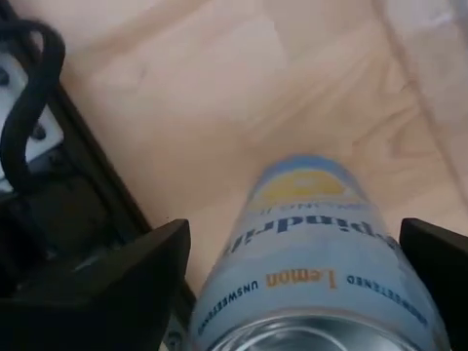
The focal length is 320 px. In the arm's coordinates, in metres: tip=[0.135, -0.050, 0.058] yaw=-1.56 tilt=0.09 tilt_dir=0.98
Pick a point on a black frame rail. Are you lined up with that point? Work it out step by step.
Black frame rail: at (109, 187)
Where the gripper would land: (294, 234)
Error right in the picture ≈ -0.104 m
Error up in the picture ≈ -0.006 m, after correcting for the viewing angle (in raw pixels, the point is above the landing spot)
Picture right, in the arm's axes = (cos(yaw), sin(yaw)) = (cos(-1.56), sin(-1.56)) = (0.011, -1.000)
Picture up, in the arm's axes = (-sin(yaw), cos(yaw)) = (1.000, 0.011)
Move = error right · picture right + error up · picture up = -0.104 · (0.011, -1.000) + (-0.006) · (1.000, 0.011) = (-0.007, 0.104) m
Goal = tip + move = (0.135, -0.050) + (-0.007, 0.104) = (0.128, 0.054) m
Length of the move = √((-0.007)² + 0.104²) = 0.104 m
Lined up (within 0.02 m)? 0.104 ≥ 0.02, so no
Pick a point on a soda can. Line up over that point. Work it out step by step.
Soda can: at (302, 199)
Where the gripper would land: (294, 234)
Error right in the picture ≈ 0.002 m
Error up in the picture ≈ 0.016 m
Picture right, in the arm's axes = (cos(yaw), sin(yaw)) = (cos(-1.56), sin(-1.56)) = (0.011, -1.000)
Picture up, in the arm's axes = (-sin(yaw), cos(yaw)) = (1.000, 0.011)
Move = error right · picture right + error up · picture up = 0.002 · (0.011, -1.000) + 0.016 · (1.000, 0.011) = (0.016, -0.002) m
Goal = tip + move = (0.135, -0.050) + (0.016, -0.002) = (0.151, -0.052) m
Length of the move = √(0.016² + (-0.002)²) = 0.016 m
Lined up already (within 0.02 m)? 0.016 < 0.02, so yes
